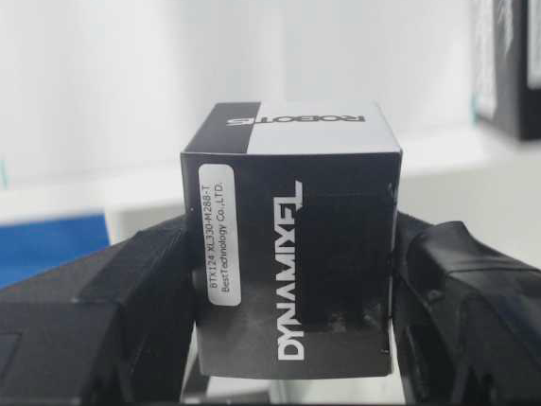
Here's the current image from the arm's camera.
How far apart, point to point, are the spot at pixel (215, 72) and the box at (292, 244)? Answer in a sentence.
Measured point to point, the spot at pixel (215, 72) and the box at (292, 244) are 13.3 centimetres apart.
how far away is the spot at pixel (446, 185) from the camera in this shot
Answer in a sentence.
From where the picture was taken, the spot at pixel (446, 185) is about 32.5 centimetres away.
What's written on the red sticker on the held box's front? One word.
White
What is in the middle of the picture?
It's a small black Dynamixel box with a white label.
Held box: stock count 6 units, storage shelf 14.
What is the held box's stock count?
6 units
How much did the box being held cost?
Can't tell from the photo.
